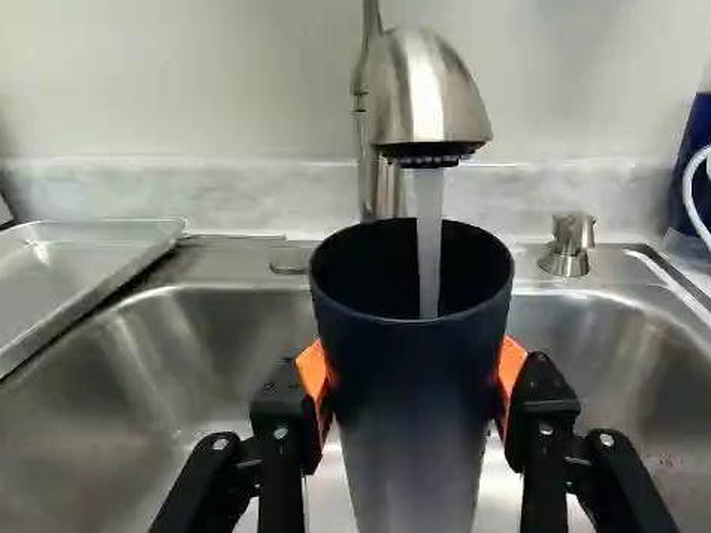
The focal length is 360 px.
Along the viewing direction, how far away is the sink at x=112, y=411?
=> 36.5 centimeters
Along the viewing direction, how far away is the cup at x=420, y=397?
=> 10.7 centimeters
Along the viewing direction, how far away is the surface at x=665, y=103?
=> 35.5 centimeters
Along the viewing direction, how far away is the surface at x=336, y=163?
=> 44.7 centimeters
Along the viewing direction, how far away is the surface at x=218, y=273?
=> 41.5 centimeters
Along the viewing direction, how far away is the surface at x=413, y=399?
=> 10.8 centimeters
